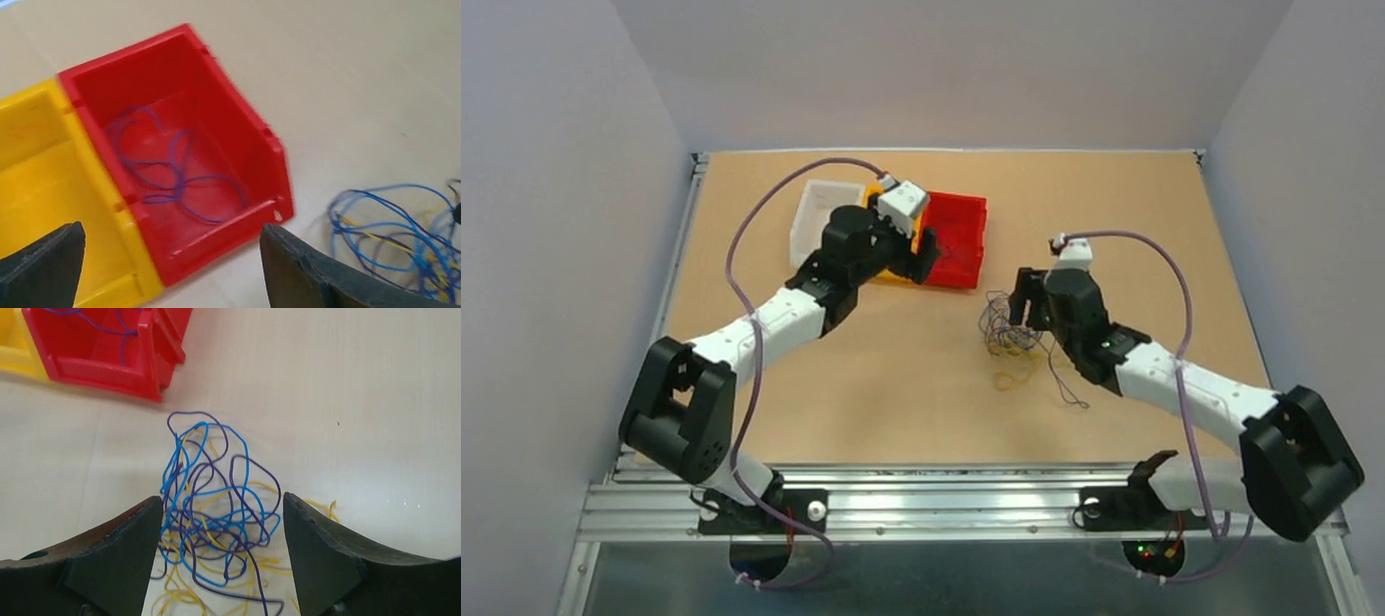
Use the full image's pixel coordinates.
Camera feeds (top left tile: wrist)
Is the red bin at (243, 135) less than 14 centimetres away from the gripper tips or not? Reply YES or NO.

NO.

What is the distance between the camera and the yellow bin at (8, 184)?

34.5 centimetres.

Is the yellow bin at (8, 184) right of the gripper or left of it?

Left.

